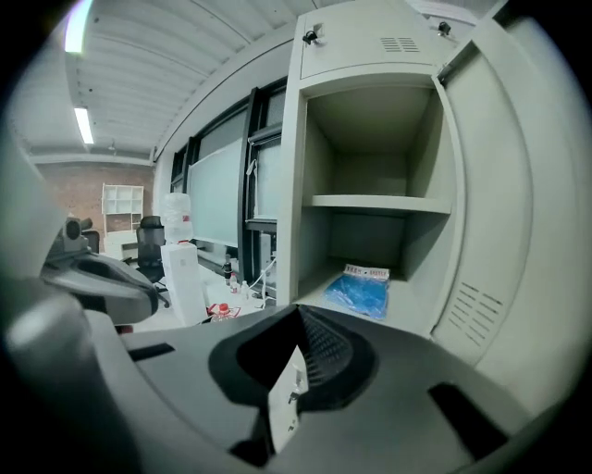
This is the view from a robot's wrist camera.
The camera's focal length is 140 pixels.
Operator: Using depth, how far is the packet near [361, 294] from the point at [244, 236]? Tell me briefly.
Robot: Roughly 1253 millimetres.
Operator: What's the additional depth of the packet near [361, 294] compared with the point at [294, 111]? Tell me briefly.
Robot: Looks like 65 millimetres.
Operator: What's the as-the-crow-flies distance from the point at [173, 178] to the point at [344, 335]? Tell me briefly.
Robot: approx 3922 millimetres
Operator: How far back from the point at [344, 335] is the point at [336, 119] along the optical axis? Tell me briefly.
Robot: Something like 225 millimetres.
